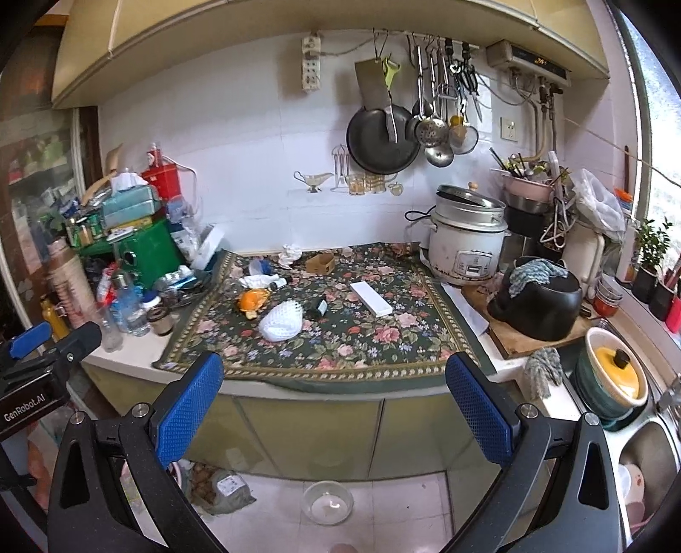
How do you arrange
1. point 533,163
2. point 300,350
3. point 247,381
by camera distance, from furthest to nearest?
point 533,163 > point 300,350 > point 247,381

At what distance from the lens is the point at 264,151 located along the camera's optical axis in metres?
0.770

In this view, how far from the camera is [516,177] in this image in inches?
24.90

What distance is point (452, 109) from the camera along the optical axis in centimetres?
61.8

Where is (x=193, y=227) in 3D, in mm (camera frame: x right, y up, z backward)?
(-468, 180, -774)

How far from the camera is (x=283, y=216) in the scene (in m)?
0.882

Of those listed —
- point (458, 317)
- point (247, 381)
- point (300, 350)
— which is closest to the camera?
point (247, 381)

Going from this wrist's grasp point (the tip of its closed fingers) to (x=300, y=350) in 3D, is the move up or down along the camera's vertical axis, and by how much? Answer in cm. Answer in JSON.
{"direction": "down", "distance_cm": 11.2}

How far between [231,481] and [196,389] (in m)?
1.132

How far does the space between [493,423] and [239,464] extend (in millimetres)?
1070

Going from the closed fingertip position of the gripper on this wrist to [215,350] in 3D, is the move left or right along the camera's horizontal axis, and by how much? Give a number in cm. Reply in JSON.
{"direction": "left", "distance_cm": 27.3}

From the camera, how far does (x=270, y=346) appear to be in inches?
21.98

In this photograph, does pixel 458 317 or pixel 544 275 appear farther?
pixel 458 317

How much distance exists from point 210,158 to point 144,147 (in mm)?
324

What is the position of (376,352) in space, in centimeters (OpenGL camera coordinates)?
(9.0, -14.9, -53.0)

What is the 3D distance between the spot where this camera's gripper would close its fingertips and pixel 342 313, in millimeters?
530

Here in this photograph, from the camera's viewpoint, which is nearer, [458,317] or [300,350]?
[300,350]

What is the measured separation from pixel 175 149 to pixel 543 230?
1346 mm

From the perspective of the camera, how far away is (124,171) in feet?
2.369

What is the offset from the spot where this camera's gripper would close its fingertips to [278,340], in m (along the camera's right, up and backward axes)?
(-0.120, -0.092, -0.424)

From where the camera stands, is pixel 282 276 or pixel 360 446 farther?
pixel 282 276

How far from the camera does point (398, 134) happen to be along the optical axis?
2.172 ft

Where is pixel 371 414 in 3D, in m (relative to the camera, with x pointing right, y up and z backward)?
(0.086, -0.303, -0.537)

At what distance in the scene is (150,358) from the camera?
1.665 feet

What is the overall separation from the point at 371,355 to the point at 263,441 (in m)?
0.440

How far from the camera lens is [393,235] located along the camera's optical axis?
90.6cm

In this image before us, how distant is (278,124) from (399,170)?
1.375 ft
